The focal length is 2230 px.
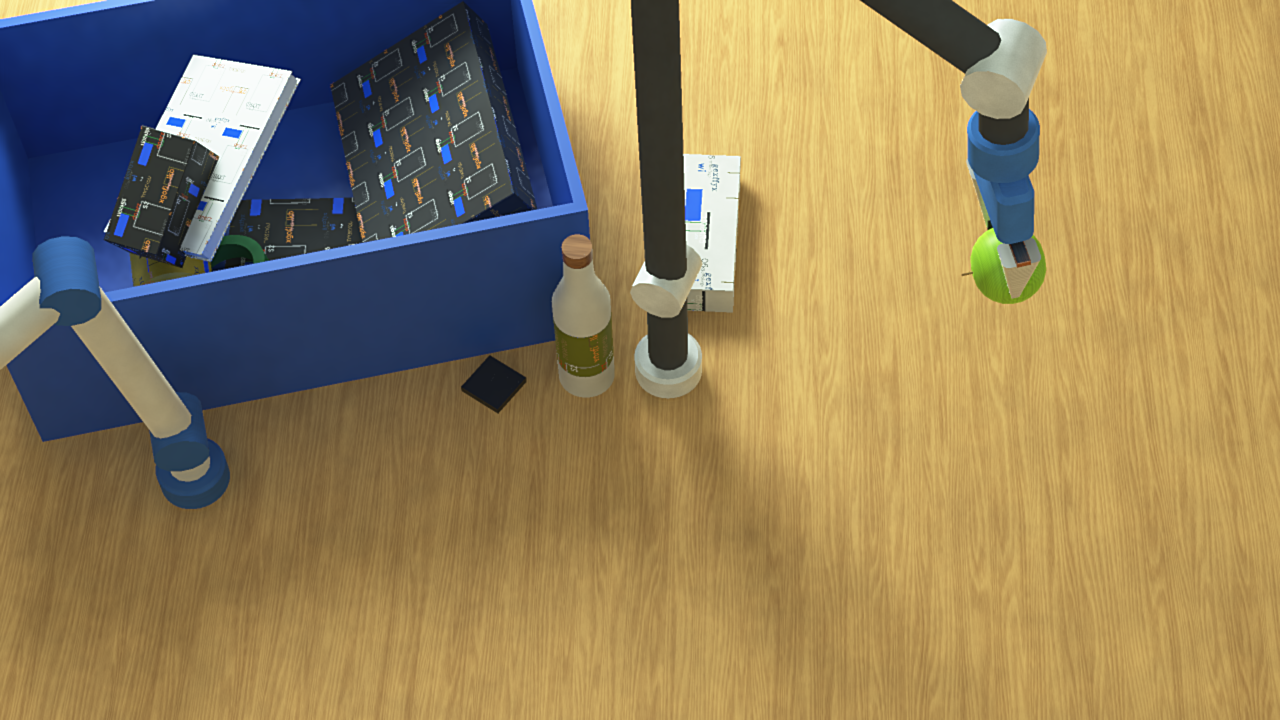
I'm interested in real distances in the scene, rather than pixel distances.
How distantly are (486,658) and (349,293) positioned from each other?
1.294 feet

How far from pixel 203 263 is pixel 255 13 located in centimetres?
29.7

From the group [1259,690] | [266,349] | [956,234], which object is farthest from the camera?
[956,234]

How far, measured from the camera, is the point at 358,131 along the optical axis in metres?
2.504

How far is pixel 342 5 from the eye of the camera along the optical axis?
247.8cm

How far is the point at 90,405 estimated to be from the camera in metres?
2.326

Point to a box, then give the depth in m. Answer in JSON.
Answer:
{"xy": [160, 195], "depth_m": 2.268}

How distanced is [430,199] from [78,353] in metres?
0.407

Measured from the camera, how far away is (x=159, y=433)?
2209 millimetres

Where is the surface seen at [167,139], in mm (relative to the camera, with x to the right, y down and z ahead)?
(-482, -225, 2276)

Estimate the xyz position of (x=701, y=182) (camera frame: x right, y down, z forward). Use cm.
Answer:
(6.8, -19.7, 248.0)

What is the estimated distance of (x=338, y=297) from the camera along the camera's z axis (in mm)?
2267

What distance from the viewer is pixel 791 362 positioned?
2.395 metres

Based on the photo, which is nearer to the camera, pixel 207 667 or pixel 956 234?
pixel 207 667

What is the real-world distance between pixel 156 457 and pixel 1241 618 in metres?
1.092

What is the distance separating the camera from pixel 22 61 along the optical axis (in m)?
2.439

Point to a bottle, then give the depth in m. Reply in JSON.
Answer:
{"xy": [582, 323], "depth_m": 2.261}

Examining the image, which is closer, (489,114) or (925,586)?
(925,586)

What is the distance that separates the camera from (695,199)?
8.094 ft
